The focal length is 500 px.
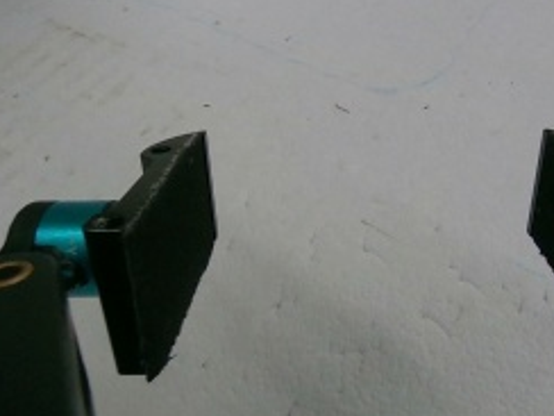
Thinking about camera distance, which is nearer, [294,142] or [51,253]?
[51,253]

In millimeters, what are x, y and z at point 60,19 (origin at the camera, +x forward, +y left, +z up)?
(255, 107, 94)

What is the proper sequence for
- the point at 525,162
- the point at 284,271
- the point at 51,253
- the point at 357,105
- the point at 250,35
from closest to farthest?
the point at 51,253 < the point at 284,271 < the point at 525,162 < the point at 357,105 < the point at 250,35

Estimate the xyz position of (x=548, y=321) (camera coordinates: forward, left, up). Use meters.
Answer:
(0.147, -0.085, -0.036)

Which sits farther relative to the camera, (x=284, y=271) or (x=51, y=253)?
(x=284, y=271)

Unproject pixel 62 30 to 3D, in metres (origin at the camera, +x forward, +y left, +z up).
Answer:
(0.249, 0.103, 0.086)

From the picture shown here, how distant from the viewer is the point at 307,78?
220 mm

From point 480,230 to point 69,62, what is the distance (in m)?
0.19

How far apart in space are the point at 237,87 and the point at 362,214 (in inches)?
3.35

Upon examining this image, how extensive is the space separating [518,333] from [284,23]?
0.18 metres

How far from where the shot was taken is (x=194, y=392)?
0.14 metres

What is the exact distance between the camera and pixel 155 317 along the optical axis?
0.09 metres

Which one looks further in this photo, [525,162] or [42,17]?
[42,17]

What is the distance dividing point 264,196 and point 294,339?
0.06 metres

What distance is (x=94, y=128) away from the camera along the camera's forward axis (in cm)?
20.8

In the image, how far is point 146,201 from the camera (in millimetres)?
84

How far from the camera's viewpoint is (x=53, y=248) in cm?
8.5

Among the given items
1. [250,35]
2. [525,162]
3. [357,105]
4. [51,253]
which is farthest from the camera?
[250,35]

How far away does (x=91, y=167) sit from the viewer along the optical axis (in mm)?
196

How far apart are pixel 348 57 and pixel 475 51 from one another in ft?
0.20

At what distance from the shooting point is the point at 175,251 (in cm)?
9.4

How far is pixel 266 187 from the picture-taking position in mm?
185

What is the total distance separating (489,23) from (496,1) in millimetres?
23
